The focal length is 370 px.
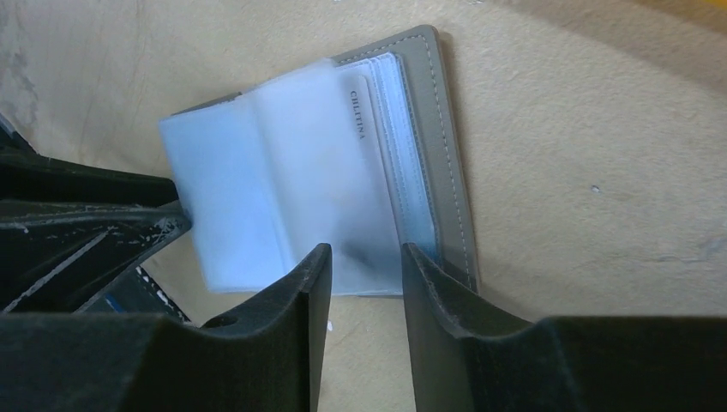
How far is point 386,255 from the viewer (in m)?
0.153

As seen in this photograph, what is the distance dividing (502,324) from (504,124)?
0.076 metres

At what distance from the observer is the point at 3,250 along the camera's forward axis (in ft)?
0.488

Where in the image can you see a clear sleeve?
(283, 172)

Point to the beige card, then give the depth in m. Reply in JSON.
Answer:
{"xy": [362, 90], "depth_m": 0.137}

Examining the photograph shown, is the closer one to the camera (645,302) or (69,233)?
(645,302)

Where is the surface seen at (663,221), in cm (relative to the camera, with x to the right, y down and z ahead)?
(8.7, 0.3, 10.9)

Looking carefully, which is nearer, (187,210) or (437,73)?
(437,73)

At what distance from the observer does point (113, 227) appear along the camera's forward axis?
6.72 inches

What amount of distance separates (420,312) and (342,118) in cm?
7.9

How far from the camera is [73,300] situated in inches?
6.80

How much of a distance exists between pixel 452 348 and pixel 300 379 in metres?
0.040

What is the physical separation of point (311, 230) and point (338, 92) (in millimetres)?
60

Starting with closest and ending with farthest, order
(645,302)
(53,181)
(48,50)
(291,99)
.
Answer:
1. (645,302)
2. (291,99)
3. (53,181)
4. (48,50)

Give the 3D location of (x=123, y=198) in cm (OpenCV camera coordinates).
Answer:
(-13.2, -0.7, 19.7)

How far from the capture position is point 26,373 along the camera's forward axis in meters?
0.031

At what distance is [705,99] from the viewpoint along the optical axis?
0.097 meters

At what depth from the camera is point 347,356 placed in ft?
0.637

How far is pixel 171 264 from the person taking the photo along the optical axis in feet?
0.870
